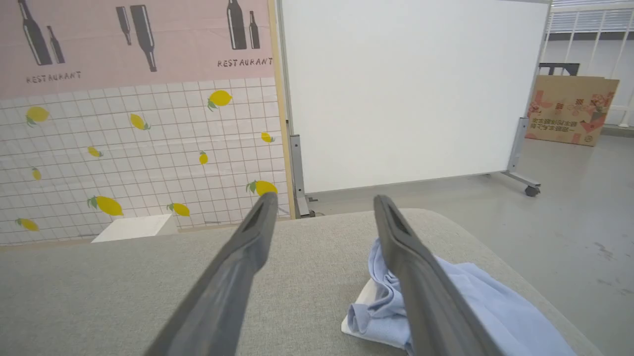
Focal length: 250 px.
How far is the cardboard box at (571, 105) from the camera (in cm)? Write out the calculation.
True span: about 48.7 cm
Edges: (567, 143), (576, 76)
Apparent span = sqrt((576 - 567)^2 + (143 - 76)^2) = 68 px
Depth = focal length * true span / apparent span = 250 * 48.7 / 68 = 179.0 cm
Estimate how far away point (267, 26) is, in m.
0.73
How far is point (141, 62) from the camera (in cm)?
71.7
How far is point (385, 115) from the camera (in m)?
1.02
